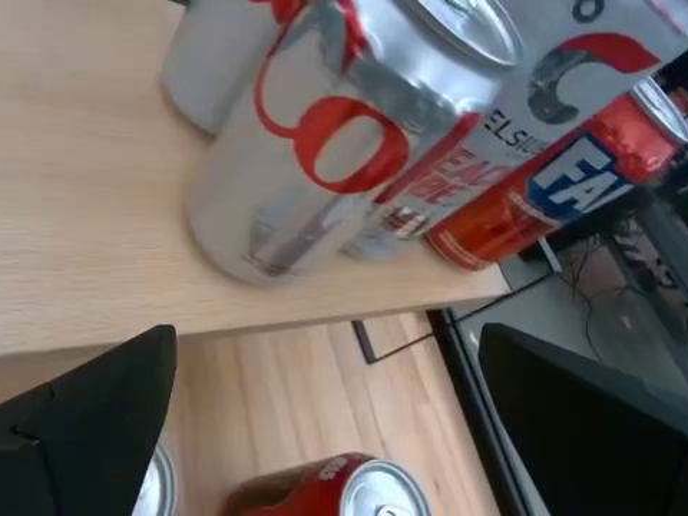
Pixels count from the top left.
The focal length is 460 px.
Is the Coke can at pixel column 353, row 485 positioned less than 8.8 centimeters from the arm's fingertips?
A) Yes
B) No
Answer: B) No
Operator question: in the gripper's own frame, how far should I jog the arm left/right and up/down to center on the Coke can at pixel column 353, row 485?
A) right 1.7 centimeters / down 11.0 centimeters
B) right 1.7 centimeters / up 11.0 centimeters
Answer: A) right 1.7 centimeters / down 11.0 centimeters
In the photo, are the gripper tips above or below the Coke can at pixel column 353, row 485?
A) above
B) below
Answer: A) above
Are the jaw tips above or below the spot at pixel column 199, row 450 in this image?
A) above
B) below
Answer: A) above
